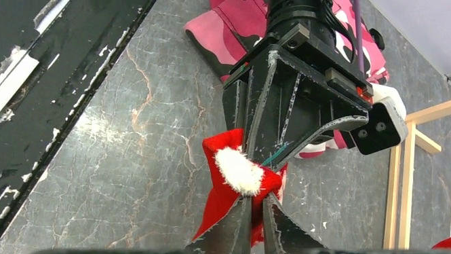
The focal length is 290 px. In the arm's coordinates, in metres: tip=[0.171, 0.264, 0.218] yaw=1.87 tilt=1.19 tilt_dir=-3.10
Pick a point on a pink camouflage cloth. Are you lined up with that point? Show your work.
Pink camouflage cloth: at (224, 32)
Where the gripper would land if it went straight down: (156, 215)
Offset right in the image ~ 0.059 m
Offset up in the image ~ 0.233 m
Image right, in the arm's axes = (cos(yaw), sin(yaw)) = (cos(1.87), sin(1.87)) = (-0.295, 0.956)
Image up, in the arm's axes = (-sin(yaw), cos(yaw)) = (-0.956, -0.295)
Move = offset right * image right + offset up * image up = 0.059 * (-0.295, 0.956) + 0.233 * (-0.956, -0.295) = (-0.240, -0.012) m
Target = tip + move = (0.171, 0.264) + (-0.240, -0.012) = (-0.069, 0.252) m
Distance to move = sqrt((-0.240)**2 + (-0.012)**2) = 0.240 m
Lined up (within 0.02 m)? 0.240 >= 0.02, so no
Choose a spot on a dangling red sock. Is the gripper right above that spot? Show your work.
Dangling red sock: at (243, 178)
Where the gripper would land if it went straight down: (156, 215)
Offset right in the image ~ -0.008 m (measured in the arm's xy plane; from this camera angle, the point appears right of the landing spot)
Offset up in the image ~ 0.009 m
Image right, in the arm's axes = (cos(yaw), sin(yaw)) = (cos(1.87), sin(1.87)) = (-0.295, 0.956)
Image up, in the arm's axes = (-sin(yaw), cos(yaw)) = (-0.956, -0.295)
Move = offset right * image right + offset up * image up = -0.008 * (-0.295, 0.956) + 0.009 * (-0.956, -0.295) = (-0.006, -0.010) m
Target = tip + move = (0.171, 0.264) + (-0.006, -0.010) = (0.165, 0.254) m
Distance to move = sqrt((-0.006)**2 + (-0.010)**2) = 0.012 m
Lined up (within 0.02 m)? 0.012 < 0.02, so yes
